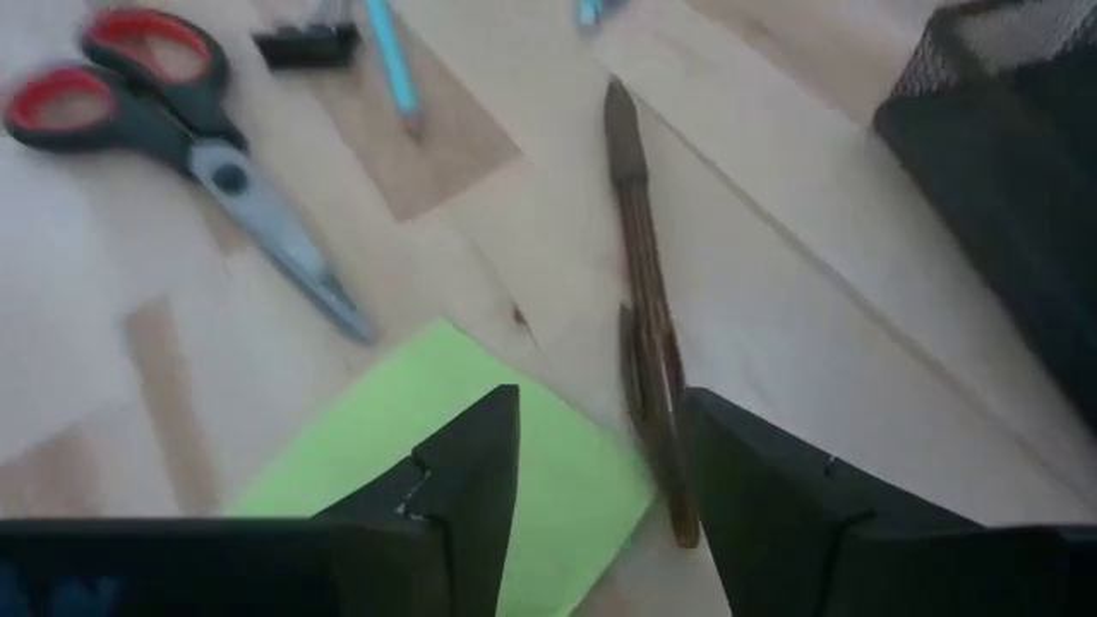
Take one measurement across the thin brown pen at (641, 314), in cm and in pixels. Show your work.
Real size ~ 1.4 cm
Endpoints: (618, 319), (669, 310)
Size in pixels = sqrt((669 - 618)**2 + (319 - 310)**2) = 52 px
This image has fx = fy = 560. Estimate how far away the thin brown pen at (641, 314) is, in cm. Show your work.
Depth = focal length * real size / size in pixels = 560 * 1.4 / 52 = 15.1 cm
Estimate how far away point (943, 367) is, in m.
0.137
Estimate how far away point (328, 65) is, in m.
0.206
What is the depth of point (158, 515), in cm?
14.4
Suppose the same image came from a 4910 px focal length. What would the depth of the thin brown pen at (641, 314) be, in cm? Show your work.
Depth = focal length * real size / size in pixels = 4910 * 1.4 / 52 = 132.2 cm
